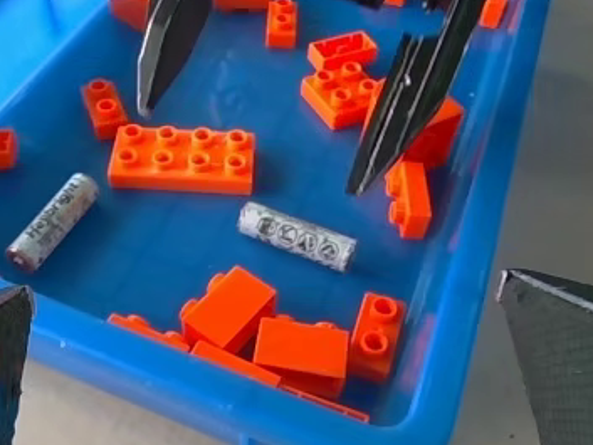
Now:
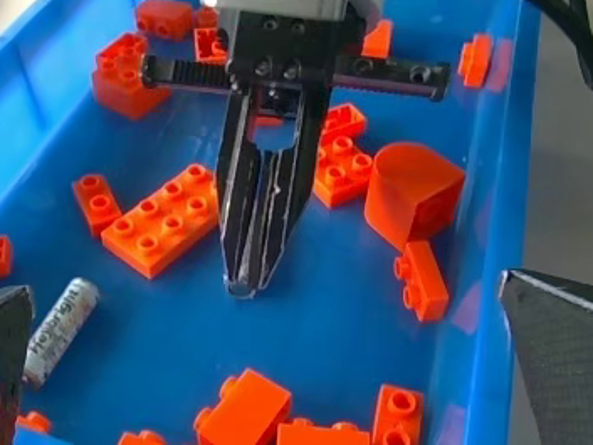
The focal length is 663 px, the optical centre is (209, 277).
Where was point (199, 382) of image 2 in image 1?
[187, 277]
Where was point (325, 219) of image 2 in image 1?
[326, 138]
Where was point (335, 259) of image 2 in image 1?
[332, 176]
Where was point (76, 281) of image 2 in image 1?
[77, 175]
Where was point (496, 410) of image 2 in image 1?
[468, 302]
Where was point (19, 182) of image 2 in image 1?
[29, 83]
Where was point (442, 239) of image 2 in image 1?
[440, 165]
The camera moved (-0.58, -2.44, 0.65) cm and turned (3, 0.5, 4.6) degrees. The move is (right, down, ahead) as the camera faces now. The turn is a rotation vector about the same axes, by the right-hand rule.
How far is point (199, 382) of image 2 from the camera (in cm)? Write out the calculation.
Match in image 1: (187, 277)
Lens distortion: small
With the camera's turn undone = (187, 277) rotated by (-3, -0.5, -4.6) degrees = (183, 314)
Parallax in y = 314 - 382 = -68 px
Pixels from centre = 314 - 277 = 37 px
Depth = (focal length * move down - pixels from centre * move ahead) / parallax = (663 * (-2.44) - 37 * 0.65) / (-68) = (-1617.72 - 24.05) / (-68) = -1641.77 / (-68) = 24.1 cm
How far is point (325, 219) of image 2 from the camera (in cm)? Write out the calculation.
Match in image 1: (326, 138)
Lens distortion: small
With the camera's turn undone = (326, 138) rotated by (-3, -0.5, -4.6) degrees = (309, 165)
Parallax in y = 165 - 219 = -54 px
Pixels from centre = 165 - 277 = -112 px
Depth = (focal length * move down - pixels from centre * move ahead) / parallax = (663 * (-2.44) - (-112) * 0.65) / (-54) = (-1617.72 - (-72.8)) / (-54) = -1544.92 / (-54) = 28.6 cm
